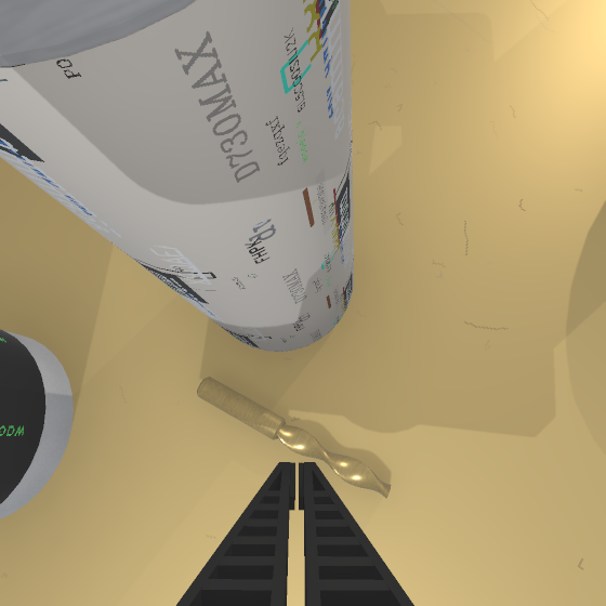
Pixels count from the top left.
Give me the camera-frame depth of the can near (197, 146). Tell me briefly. Its depth is about 4.6 centimetres.
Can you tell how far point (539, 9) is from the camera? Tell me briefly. Depth: 18.5 centimetres.
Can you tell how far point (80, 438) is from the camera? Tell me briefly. Maybe 15.6 centimetres.
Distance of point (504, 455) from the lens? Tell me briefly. It's roughly 13.9 centimetres from the lens.
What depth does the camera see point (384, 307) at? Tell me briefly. 15.7 centimetres.
